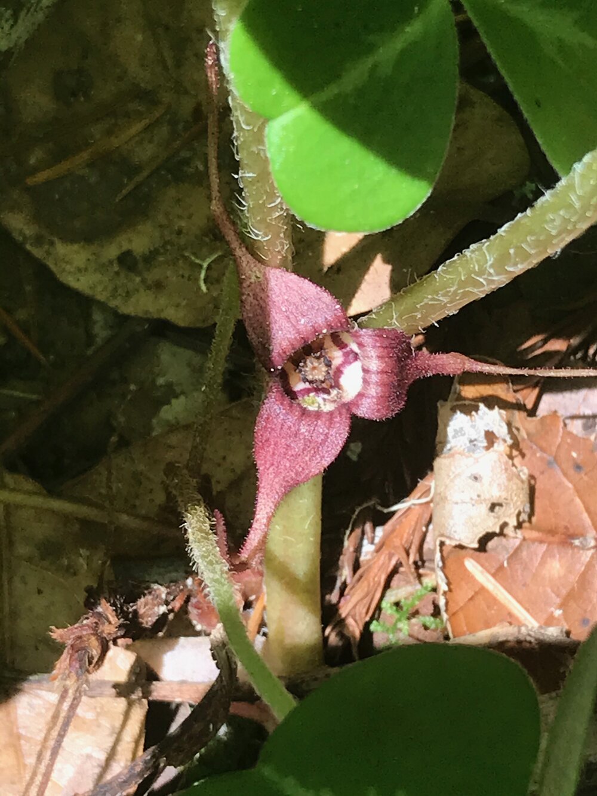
[request] Of the flower center and the point at <418, 507>, which lies nearer to the camera?
[reply] flower center
[request] How far is the light brown leaf fragment @ <476, 475> from the flower center @ <324, 372>? In m, please. Round it. Number only.
[reply] 0.03
[request] Which one is closer to the lens, the decaying leaf @ <150, 485> or the hairy flower petal @ <290, 454>, in this image?
[reply] hairy flower petal
[request] What depth would a depth sensor at the camera report for the green stem @ <308, 497>? In m, please. Round it. Number only.
[reply] 0.15
[request] Is the point at <170, 534> set back farther from the camera than the point at <241, 55>?
[reply] Yes
[request] I want to know how far the twig @ <97, 148> is from the camera. In m, please. Round it. Number only.
[reply] 0.16
[request] I want to know how far the light brown leaf fragment @ <476, 475> is from the camera. In m, please. Round it. Number only.
[reply] 0.16
[request] So how far away from us is the point at <433, 607> in this picture? In m, please. Round it. Number only.
[reply] 0.16
